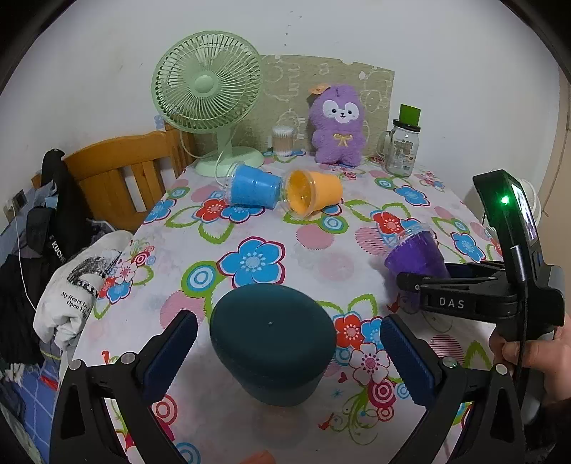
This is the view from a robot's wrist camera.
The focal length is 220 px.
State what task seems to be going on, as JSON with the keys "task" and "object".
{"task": "grasping an object on the table with a hand-held gripper", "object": "purple cup-like item"}
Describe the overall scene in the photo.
A table with a colourful floral cloth stands in a room with pale walls. Several objects are spread over it, including cups, a fan, a plush toy and a glass jar. A wooden chair with bags and clothing is on the left, and a hand holds a black device on the right.
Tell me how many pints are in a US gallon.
There are eight US pints in a US gallon.
Tell me the distance between the camera and the green fan near (211, 96).
The green fan near (211, 96) sits about 302 millimeters away.
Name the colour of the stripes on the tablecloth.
It has flowers, not stripes.
Please tell me the depth of the blue cup near (253, 187) as seen from the camera.
Looks like 324 millimeters.
